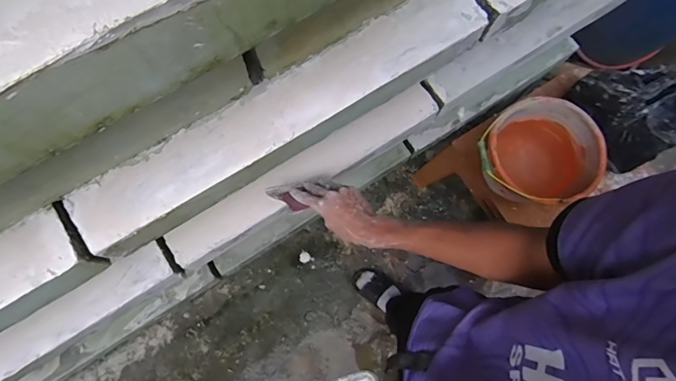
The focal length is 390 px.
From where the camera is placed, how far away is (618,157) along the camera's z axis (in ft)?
3.458

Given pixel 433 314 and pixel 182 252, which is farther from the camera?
pixel 182 252

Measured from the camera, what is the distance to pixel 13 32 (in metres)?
0.210

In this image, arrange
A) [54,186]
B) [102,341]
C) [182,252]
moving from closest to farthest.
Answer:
[54,186] → [182,252] → [102,341]

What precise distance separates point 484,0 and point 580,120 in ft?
1.903

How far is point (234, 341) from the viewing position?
143.6cm

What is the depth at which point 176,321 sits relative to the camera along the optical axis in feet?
4.646

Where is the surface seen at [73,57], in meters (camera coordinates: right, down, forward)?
(-0.145, -0.073, 0.213)

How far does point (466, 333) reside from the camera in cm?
49.4

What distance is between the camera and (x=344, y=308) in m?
1.474

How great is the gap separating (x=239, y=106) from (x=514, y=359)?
423mm

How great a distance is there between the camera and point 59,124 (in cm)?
25.2

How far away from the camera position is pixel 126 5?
8.47 inches

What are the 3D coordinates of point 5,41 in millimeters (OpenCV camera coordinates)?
(-178, -80, 209)

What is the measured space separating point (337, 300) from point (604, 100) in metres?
1.055

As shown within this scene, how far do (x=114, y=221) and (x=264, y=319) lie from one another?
1088 millimetres

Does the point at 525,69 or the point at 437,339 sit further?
the point at 525,69

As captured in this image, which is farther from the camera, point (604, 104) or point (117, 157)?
point (604, 104)

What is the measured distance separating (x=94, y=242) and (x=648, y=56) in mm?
1857

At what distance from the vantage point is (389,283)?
1476mm

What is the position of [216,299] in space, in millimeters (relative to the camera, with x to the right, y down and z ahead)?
(-449, 402, 1442)

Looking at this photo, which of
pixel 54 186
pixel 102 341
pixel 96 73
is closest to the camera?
pixel 96 73
